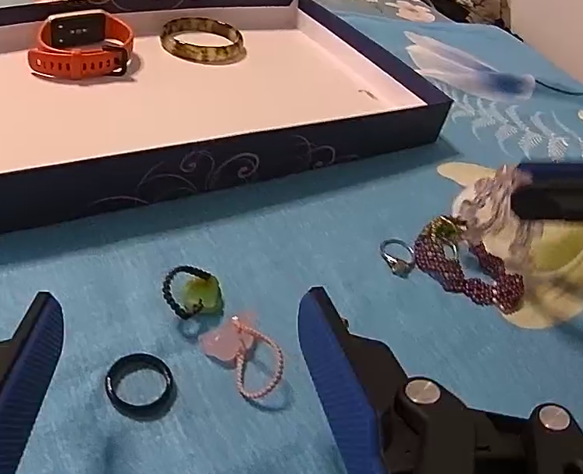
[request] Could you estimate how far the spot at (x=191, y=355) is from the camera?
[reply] Roughly 6.4 inches from the viewpoint.
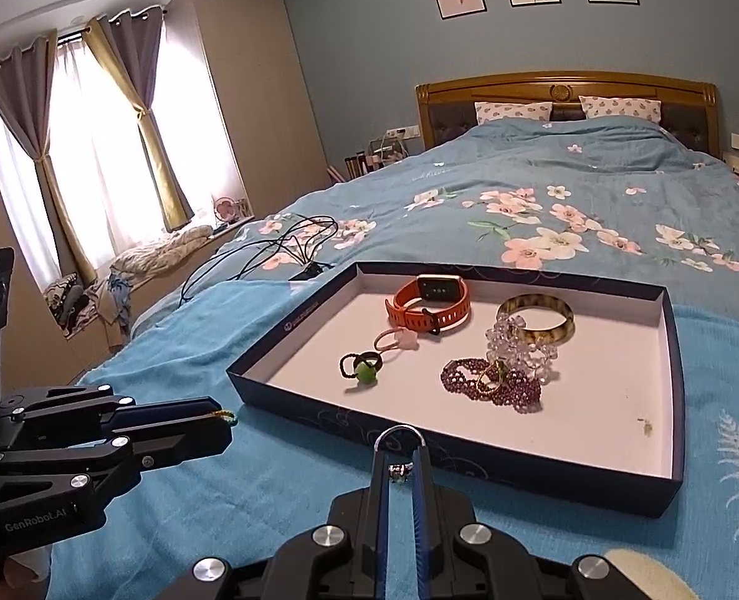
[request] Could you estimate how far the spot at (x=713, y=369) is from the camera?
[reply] Roughly 7.2 inches from the viewpoint.
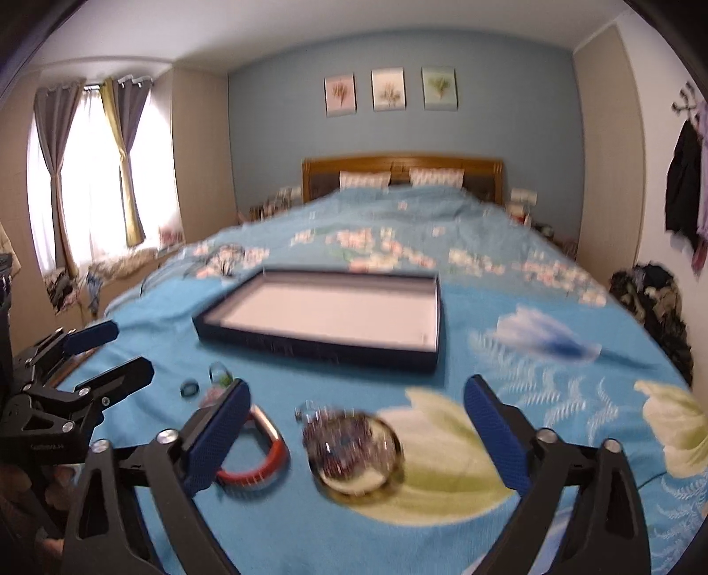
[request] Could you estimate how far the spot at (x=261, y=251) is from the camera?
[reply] Roughly 41.4 inches from the viewpoint.
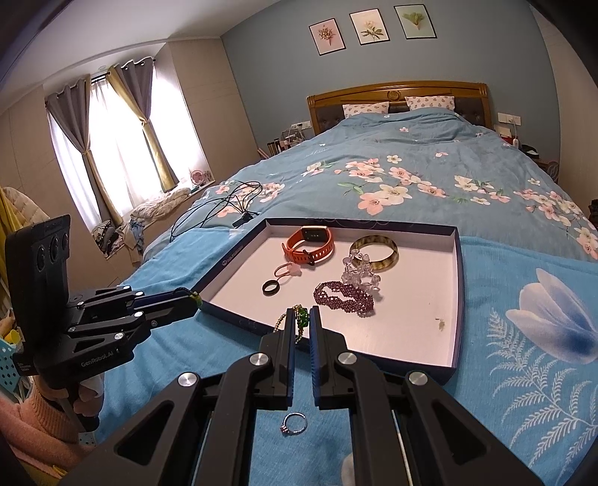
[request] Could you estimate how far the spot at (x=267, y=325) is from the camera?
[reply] Roughly 7.7 inches from the viewpoint.
